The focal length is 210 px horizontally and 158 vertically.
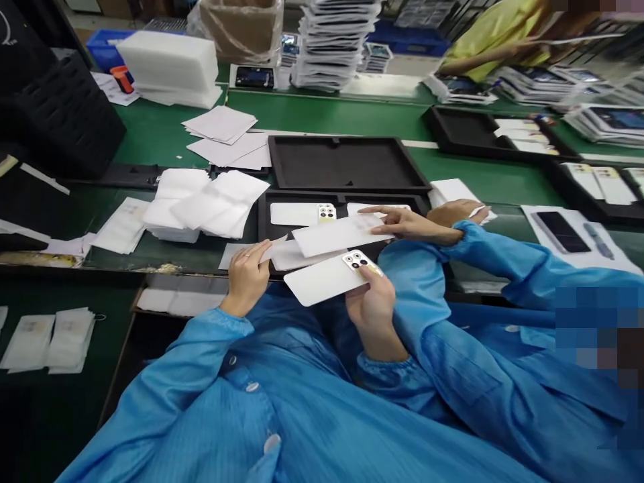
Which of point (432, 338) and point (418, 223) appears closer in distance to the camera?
point (432, 338)

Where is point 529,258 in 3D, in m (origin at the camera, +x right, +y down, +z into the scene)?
(0.348, 0.040, 0.541)

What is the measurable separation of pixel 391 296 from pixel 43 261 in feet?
2.346

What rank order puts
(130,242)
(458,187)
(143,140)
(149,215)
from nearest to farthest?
(149,215)
(130,242)
(143,140)
(458,187)

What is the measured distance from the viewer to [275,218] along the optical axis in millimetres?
526

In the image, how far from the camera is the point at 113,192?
16.09 inches

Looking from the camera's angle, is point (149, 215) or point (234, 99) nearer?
point (149, 215)

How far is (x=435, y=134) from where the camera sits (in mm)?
950

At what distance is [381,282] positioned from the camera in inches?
15.32

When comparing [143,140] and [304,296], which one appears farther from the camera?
[143,140]

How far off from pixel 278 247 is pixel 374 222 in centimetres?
20.6

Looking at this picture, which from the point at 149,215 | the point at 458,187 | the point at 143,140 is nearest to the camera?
the point at 149,215

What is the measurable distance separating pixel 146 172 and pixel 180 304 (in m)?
0.530

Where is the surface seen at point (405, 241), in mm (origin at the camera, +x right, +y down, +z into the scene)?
(165, 1, 553)

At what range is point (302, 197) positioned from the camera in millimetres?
577

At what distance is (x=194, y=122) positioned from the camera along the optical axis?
1.962 feet

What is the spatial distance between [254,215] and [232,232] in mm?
154

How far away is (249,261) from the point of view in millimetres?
370

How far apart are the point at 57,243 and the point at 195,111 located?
0.718 m

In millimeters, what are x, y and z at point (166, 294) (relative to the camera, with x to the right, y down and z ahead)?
(-473, 225, 550)

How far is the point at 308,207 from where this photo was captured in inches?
22.31

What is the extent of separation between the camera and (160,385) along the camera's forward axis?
0.781 ft

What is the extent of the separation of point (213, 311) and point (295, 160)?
57.6 cm
